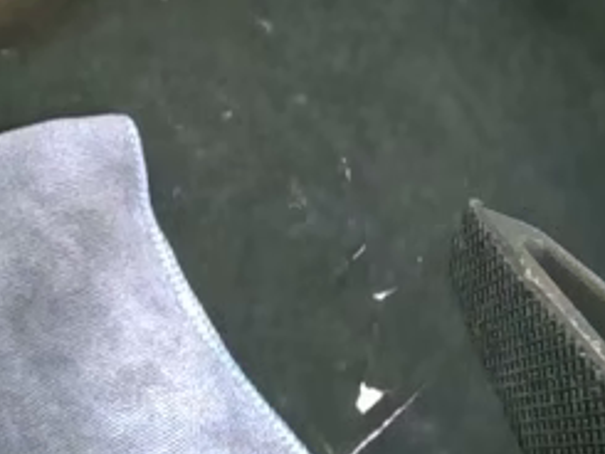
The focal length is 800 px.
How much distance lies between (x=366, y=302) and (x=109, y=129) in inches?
4.94

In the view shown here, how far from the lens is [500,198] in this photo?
39.6cm

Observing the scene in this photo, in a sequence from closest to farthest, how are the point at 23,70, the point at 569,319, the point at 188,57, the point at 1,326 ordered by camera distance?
the point at 569,319 < the point at 1,326 < the point at 23,70 < the point at 188,57

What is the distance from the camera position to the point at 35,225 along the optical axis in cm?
24.7

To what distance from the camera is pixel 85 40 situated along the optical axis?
321 mm

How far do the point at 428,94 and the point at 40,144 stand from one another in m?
0.203

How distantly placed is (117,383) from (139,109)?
0.122 m

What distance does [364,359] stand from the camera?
1.067 feet

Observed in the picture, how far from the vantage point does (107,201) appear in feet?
0.901

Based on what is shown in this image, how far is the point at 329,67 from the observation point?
1.244 feet

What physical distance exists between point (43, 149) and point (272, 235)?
10.4 cm

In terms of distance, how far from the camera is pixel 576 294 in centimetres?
11.4

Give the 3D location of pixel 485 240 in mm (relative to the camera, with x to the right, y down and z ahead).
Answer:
(25, 2, 125)

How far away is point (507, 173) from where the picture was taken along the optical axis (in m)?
0.404

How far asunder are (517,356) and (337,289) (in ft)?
0.712

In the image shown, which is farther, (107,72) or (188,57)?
(188,57)

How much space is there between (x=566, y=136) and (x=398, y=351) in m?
0.160

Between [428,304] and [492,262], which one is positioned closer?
[492,262]

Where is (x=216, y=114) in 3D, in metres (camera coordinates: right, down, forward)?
(-0.037, -0.047, 0.339)

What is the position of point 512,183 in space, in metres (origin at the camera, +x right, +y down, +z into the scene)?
(0.092, -0.019, 0.403)

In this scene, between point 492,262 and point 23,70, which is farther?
point 23,70

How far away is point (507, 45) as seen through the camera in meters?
0.441

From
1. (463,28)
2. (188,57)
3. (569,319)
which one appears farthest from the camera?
(463,28)
